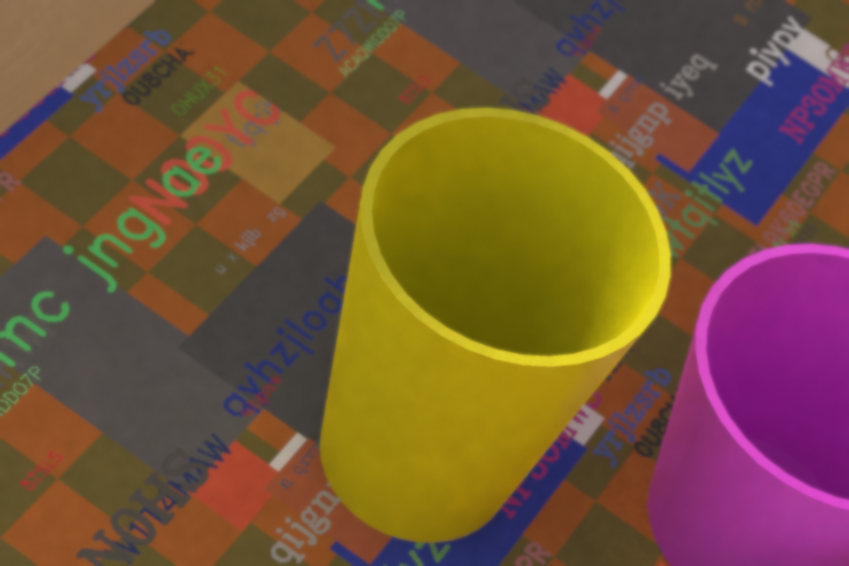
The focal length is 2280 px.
Question: does the cup @ (498, 276) sit further than 40 cm away from the lens
A: Yes
B: No
Answer: A

Question: Say the depth of point (667, 316).
A: 36.8 cm
B: 137.1 cm
C: 71.0 cm
D: 264.8 cm
Answer: C

Question: Camera-to-point (711, 388) range?
A: 104.0 cm
B: 59.5 cm
C: 181.8 cm
D: 34.0 cm
Answer: B

Question: what depth is point (521, 184) at
A: 61.1 cm
B: 128.7 cm
C: 29.0 cm
D: 13.8 cm
Answer: A

Question: In this picture, how far from the camera is point (792, 385)?
A: 147.1 cm
B: 218.3 cm
C: 99.2 cm
D: 66.8 cm
Answer: D

Question: Determine the distance from point (776, 325) to the cup @ (498, 276).
A: 14.7 cm
B: 8.3 cm
C: 4.7 cm
D: 26.2 cm
Answer: B

Question: Point (241, 345): more than 160 cm from the lens or not?
A: Yes
B: No
Answer: B

Question: Distance between point (241, 345) and point (563, 434) please
A: 5.7 cm
B: 9.9 cm
C: 17.2 cm
Answer: B

